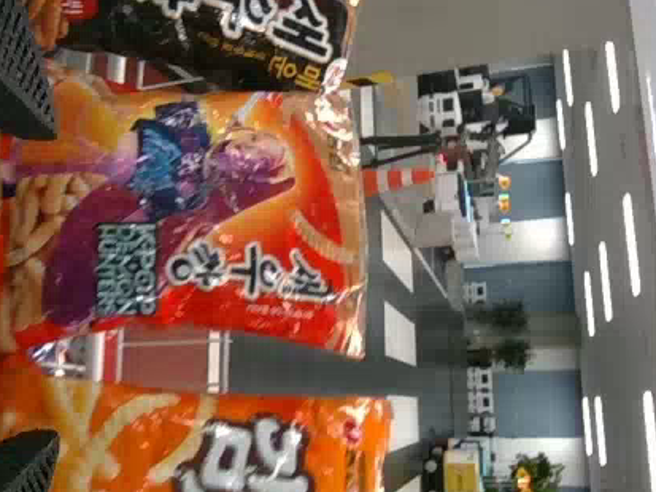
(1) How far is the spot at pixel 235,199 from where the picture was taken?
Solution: approximately 34.8 cm
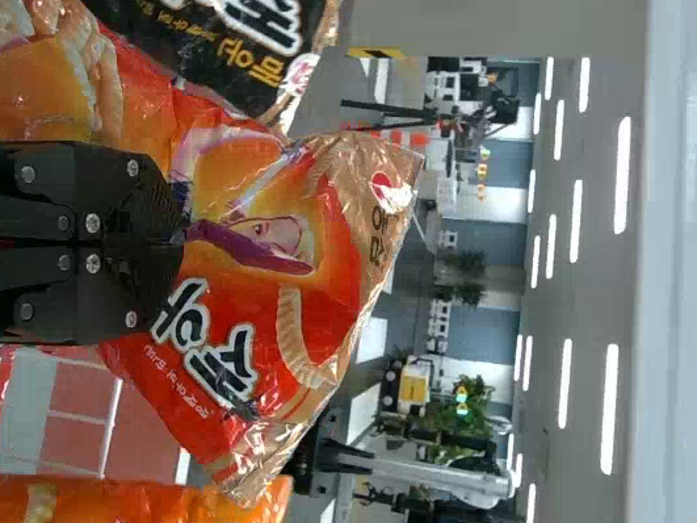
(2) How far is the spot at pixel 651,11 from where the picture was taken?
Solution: approximately 23.7 cm
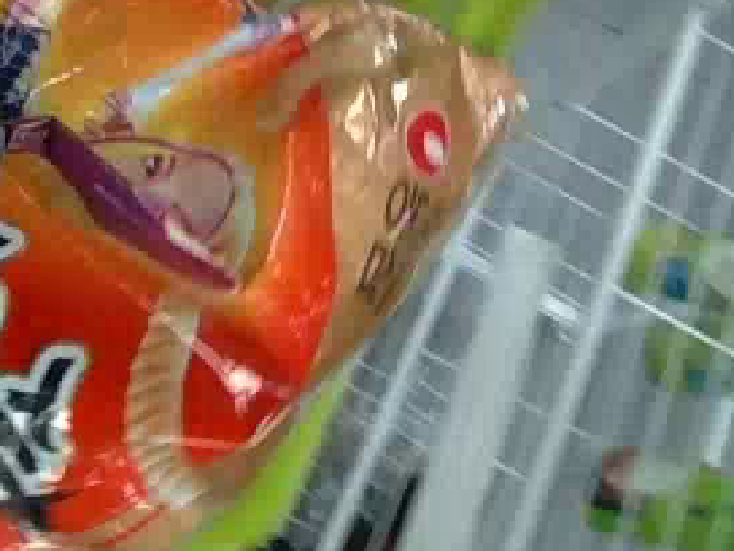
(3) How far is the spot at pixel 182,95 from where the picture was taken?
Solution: approximately 20.5 cm
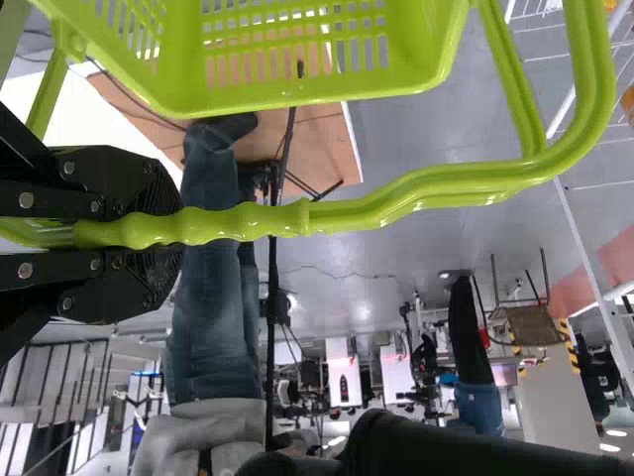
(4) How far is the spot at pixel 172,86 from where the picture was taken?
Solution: approximately 34.6 cm
